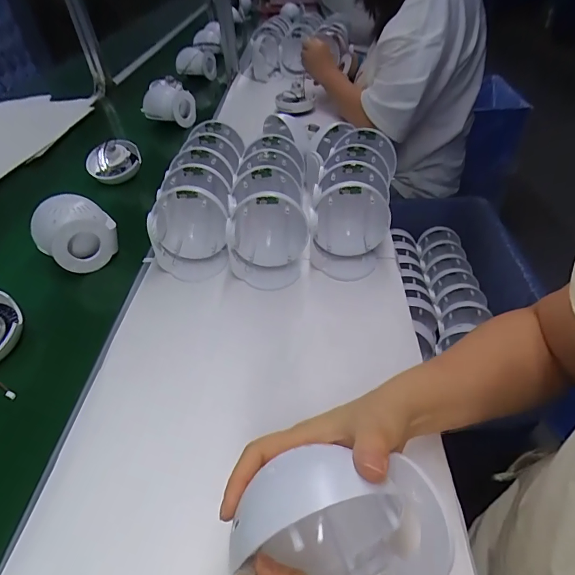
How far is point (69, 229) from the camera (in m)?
0.574
